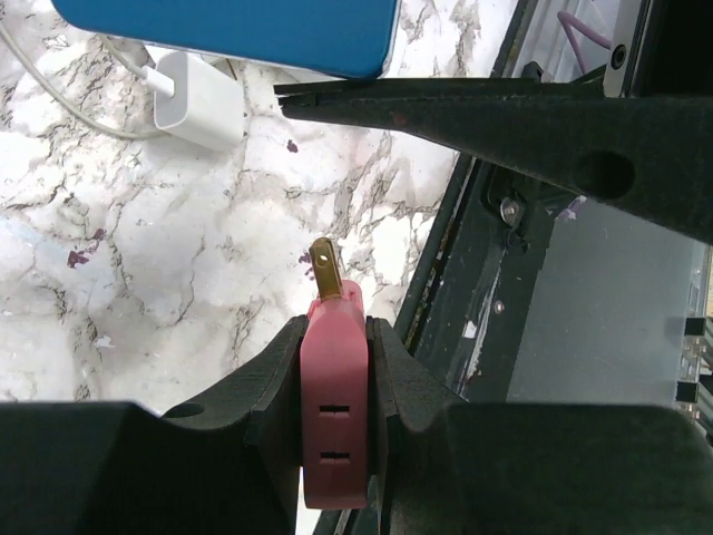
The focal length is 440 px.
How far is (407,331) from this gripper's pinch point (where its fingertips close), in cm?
21.7

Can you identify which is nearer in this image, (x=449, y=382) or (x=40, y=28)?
(x=40, y=28)

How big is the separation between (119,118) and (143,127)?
0.012m

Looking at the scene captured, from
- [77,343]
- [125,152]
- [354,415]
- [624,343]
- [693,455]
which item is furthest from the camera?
[624,343]

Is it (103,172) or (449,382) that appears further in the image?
(449,382)

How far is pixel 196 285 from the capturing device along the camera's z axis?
26.2 cm

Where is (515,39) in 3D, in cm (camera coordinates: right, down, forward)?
(17.3, -26.1, 48.4)

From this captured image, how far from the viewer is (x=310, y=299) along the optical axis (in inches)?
12.08

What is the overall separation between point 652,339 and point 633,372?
7.7cm

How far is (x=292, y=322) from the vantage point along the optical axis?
0.135m

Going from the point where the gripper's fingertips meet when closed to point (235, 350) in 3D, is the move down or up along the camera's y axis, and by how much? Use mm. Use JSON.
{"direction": "down", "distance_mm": 30}

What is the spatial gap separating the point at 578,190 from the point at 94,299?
24.0 centimetres

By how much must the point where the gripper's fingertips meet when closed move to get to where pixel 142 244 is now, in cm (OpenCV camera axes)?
(-11.7, -3.5, 9.7)

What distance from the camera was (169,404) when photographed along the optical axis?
248 millimetres

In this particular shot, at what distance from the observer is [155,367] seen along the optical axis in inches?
9.66

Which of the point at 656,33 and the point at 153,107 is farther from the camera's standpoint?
the point at 153,107

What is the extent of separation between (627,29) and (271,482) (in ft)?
0.435

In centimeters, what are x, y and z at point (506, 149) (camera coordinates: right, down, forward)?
(2.7, -2.3, 8.0)

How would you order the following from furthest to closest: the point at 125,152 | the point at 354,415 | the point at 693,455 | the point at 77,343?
the point at 125,152, the point at 77,343, the point at 354,415, the point at 693,455

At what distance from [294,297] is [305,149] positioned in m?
0.106

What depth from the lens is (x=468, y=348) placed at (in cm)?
39.7

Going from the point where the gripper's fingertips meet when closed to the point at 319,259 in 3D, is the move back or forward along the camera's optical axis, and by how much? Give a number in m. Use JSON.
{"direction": "back", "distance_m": 0.025}

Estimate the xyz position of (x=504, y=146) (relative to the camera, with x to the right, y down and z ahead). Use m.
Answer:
(0.026, -0.023, 0.080)

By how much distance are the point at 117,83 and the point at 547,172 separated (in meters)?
0.257

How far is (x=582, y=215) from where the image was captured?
1.743ft

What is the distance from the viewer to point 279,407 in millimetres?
88

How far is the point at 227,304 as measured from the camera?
27.3 cm
